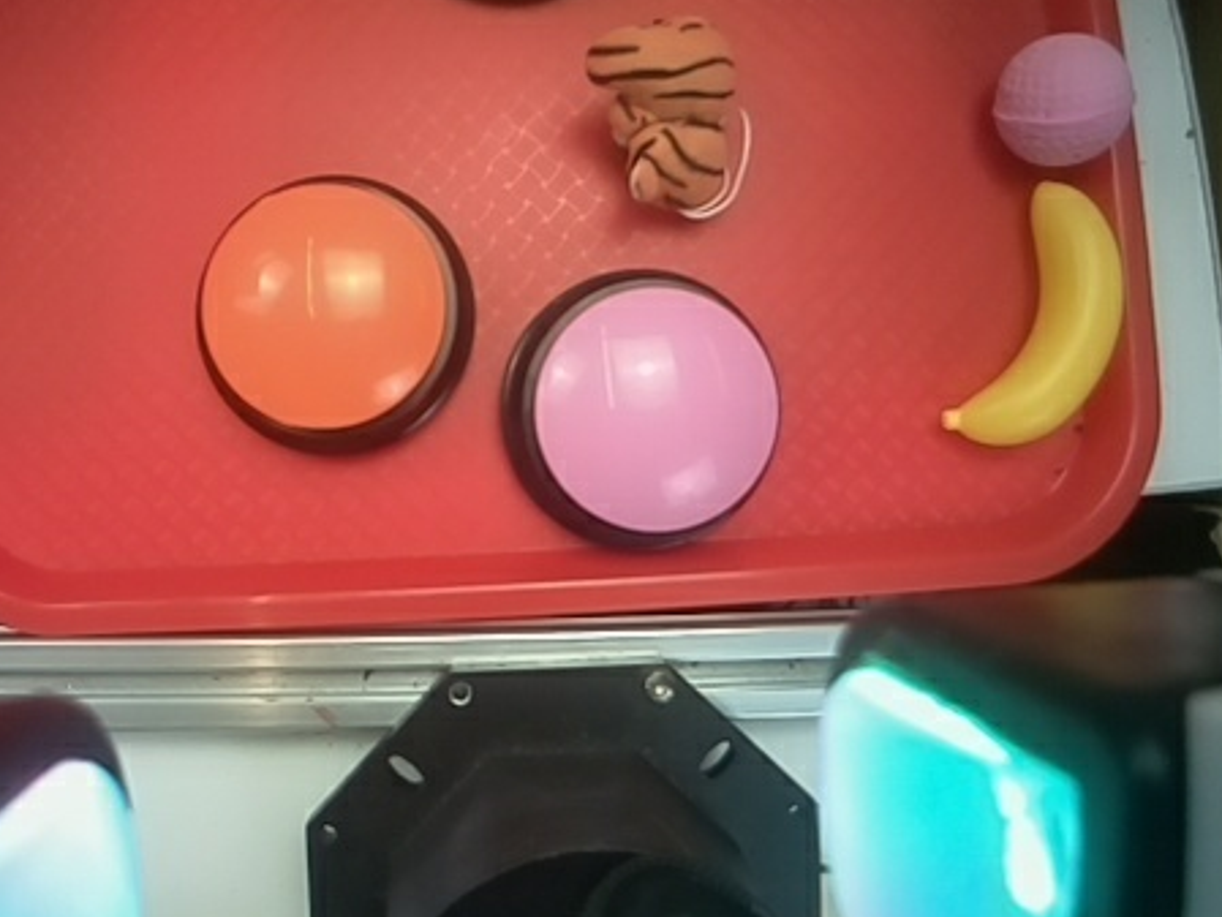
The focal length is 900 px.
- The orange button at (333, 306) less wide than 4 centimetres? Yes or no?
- No
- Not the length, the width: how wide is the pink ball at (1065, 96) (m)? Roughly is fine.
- Somewhere near 0.04 metres.
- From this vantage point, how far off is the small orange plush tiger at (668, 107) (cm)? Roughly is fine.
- 26 centimetres or so.
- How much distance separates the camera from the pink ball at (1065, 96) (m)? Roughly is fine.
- About 0.26 metres from the camera.
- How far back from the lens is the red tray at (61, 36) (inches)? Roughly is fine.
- That's 12 inches.
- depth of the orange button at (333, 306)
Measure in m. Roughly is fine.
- Roughly 0.26 metres from the viewpoint.
